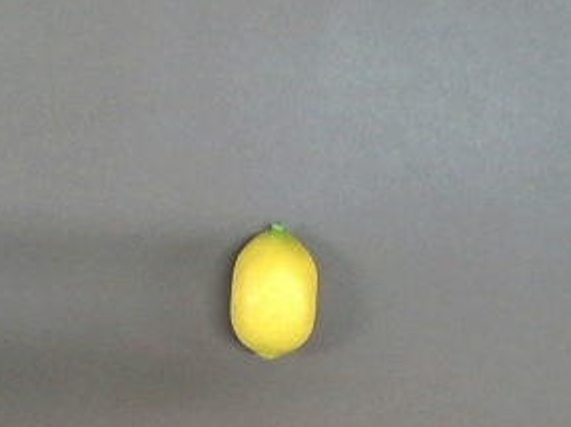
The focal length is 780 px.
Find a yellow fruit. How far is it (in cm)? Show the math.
Pixel: (276, 274)
Edge pixels: (269, 358), (279, 227)
Span in the image = √((279 - 269)² + (358 - 227)²) = 131 px
Real span ≈ 9.0 cm
Depth = focal length · real span / span in the image = 780 · 9.0 / 131 = 53.6 cm
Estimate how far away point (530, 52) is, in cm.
54.1
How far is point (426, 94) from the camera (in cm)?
54.6
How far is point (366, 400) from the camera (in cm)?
58.4
